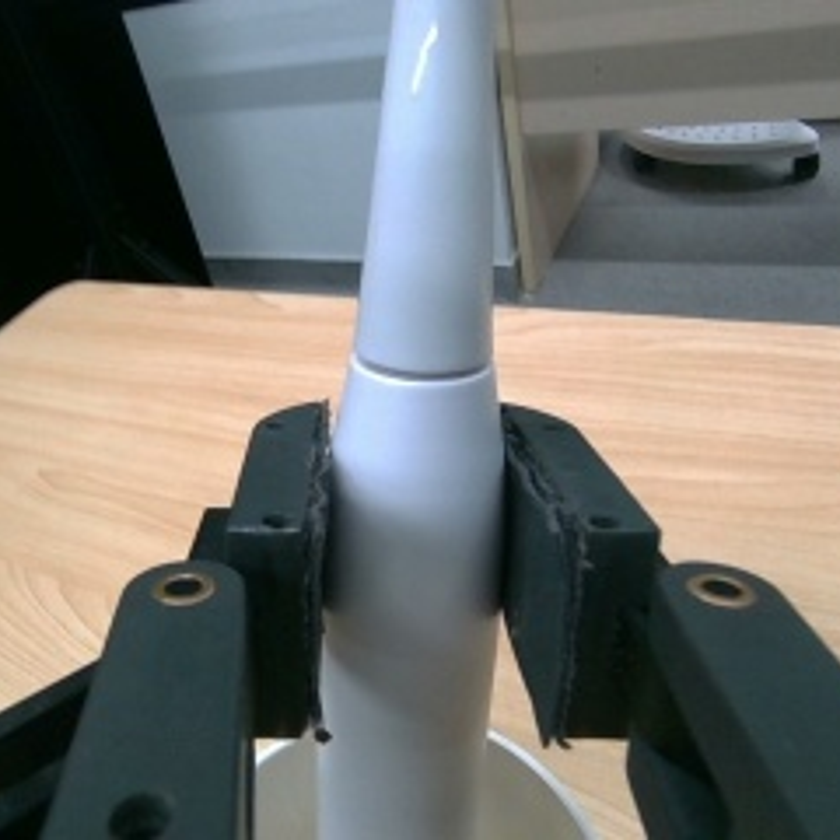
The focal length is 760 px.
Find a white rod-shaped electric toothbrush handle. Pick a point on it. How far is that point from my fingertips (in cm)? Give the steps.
Where the fingertips would meet: at (405, 463), depth ≈ 11.2 cm
White rod-shaped electric toothbrush handle: at (414, 442), depth ≈ 8.6 cm
Forward = object depth - fingertip depth = 8.6 - 11.2 = -2.6 cm
Right of the fingertips ≈ -0.1 cm
Down from the fingertips ≈ -0.4 cm
Distance = sqrt(forward^2 + right^2 + down^2) = sqrt((-2.6)^2 + (-0.1)^2 + (-0.4)^2) = 2.6 cm
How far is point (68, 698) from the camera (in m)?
0.07
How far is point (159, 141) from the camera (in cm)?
136.3
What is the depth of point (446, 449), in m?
0.09
